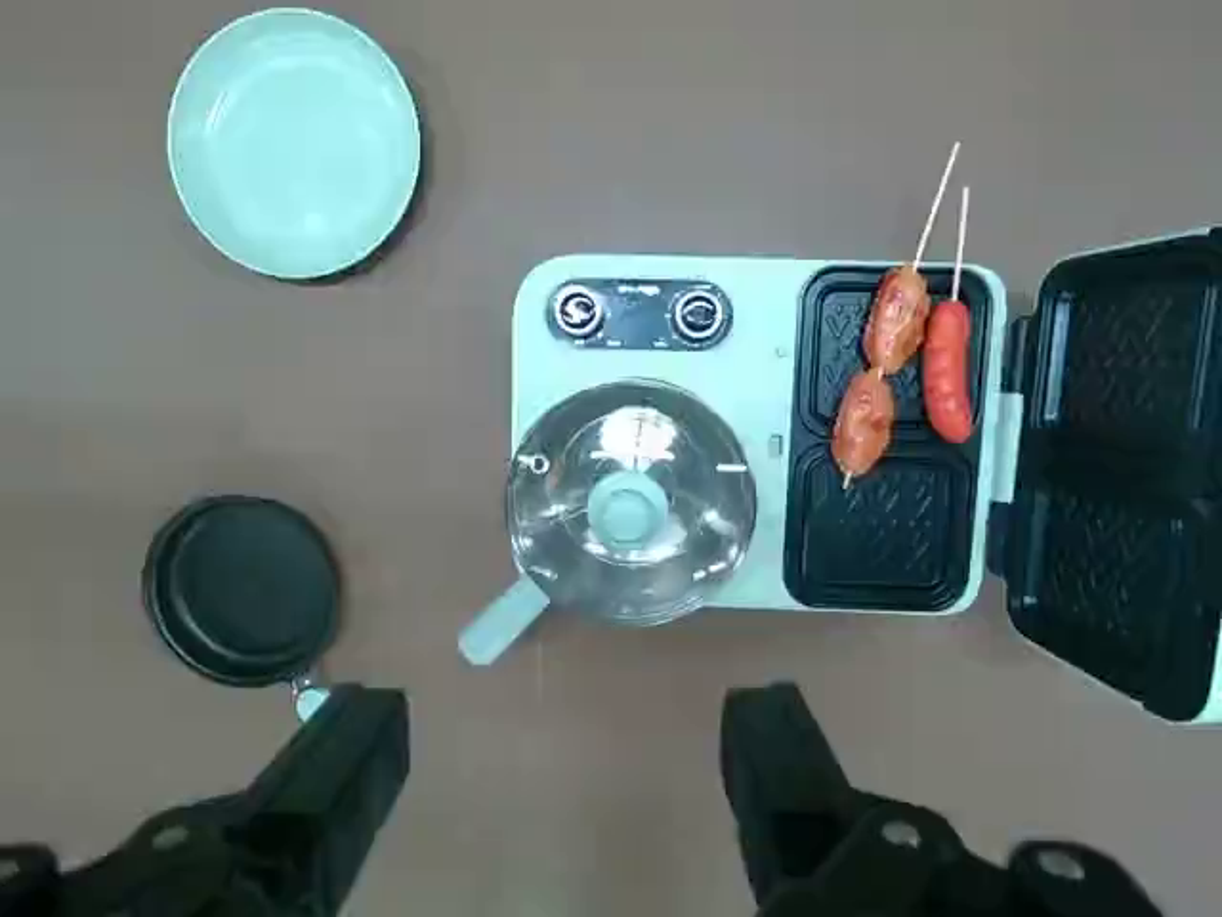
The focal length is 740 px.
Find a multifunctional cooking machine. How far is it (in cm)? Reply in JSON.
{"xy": [764, 289], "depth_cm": 52.6}
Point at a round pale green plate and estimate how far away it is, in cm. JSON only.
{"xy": [293, 142], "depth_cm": 57.5}
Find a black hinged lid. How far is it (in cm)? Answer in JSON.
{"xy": [1117, 478], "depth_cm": 43.1}
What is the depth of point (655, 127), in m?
0.57
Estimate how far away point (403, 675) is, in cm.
63.1
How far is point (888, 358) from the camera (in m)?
0.51
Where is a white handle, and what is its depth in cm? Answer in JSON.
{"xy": [505, 621], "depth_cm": 50.1}
